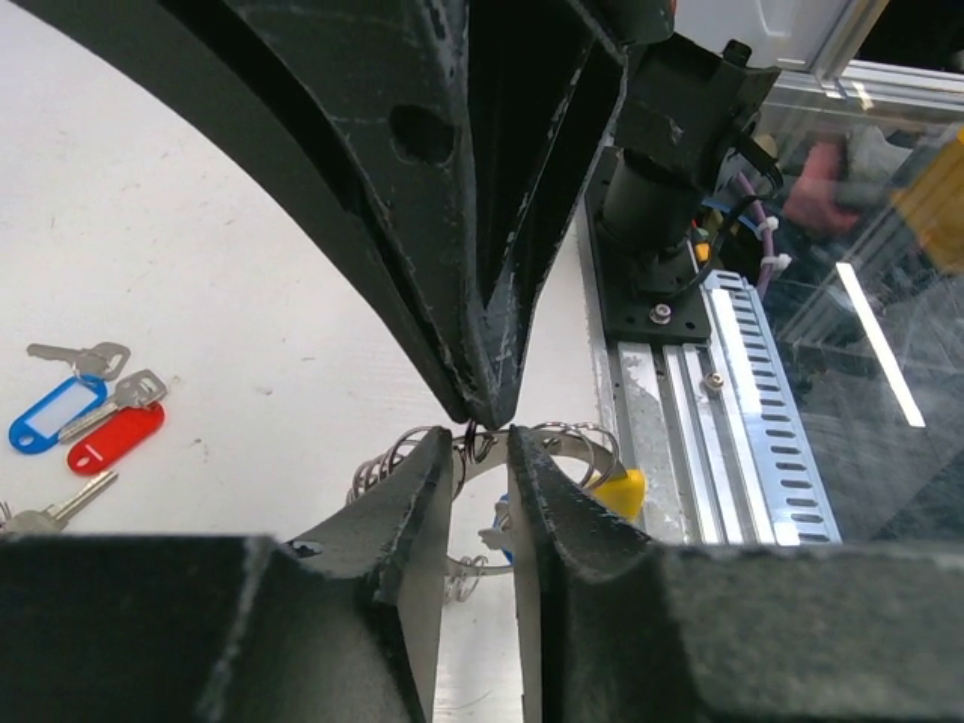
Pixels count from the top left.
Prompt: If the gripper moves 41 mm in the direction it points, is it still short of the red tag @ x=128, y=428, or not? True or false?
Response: true

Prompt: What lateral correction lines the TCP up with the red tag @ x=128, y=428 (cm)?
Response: left by 18.1

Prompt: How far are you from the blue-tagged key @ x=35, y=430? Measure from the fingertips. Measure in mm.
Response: 263

